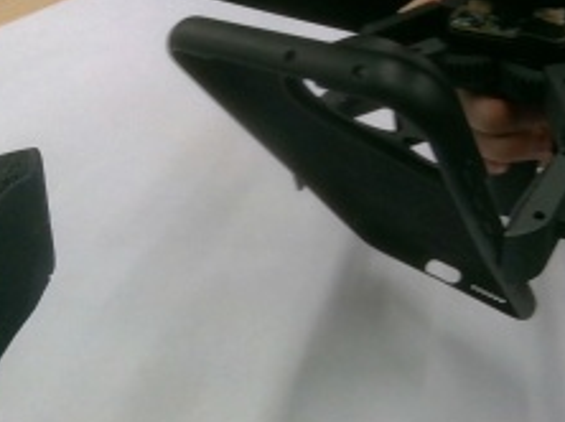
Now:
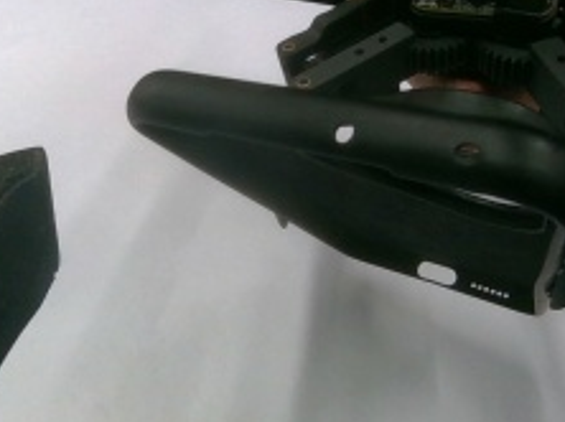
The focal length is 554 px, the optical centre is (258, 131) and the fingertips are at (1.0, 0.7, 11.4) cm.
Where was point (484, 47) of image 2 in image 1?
[505, 66]
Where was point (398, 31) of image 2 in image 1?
[431, 45]
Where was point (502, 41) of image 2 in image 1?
[521, 63]
